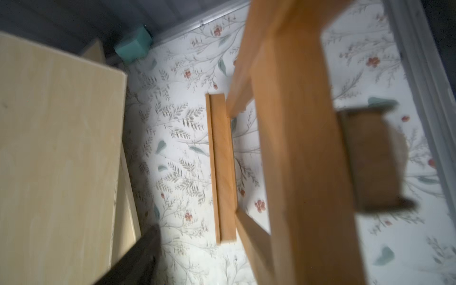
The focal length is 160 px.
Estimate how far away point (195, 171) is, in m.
0.286
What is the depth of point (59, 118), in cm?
17.4
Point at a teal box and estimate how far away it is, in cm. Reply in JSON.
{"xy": [132, 49], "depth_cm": 33.0}
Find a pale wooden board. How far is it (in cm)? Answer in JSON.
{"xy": [62, 95], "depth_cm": 17.5}
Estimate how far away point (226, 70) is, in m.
0.281
